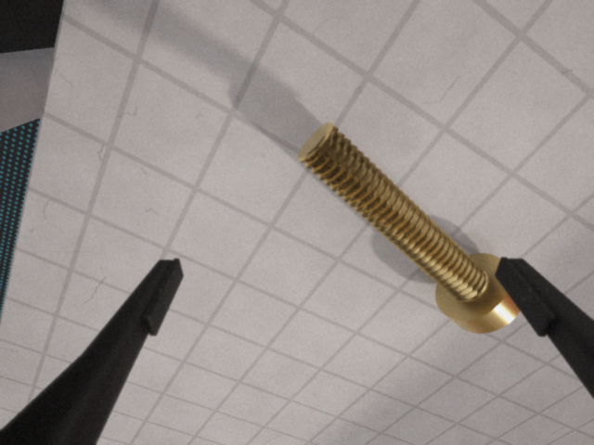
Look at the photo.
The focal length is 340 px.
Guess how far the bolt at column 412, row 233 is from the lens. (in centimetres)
~14.5 centimeters
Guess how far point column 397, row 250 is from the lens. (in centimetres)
~18.2 centimeters
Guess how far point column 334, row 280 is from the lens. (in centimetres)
~19.3 centimeters
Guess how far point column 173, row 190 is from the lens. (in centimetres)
~16.6 centimeters
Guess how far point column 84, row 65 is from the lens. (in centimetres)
~13.8 centimeters
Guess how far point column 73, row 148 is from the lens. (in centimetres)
~15.6 centimeters
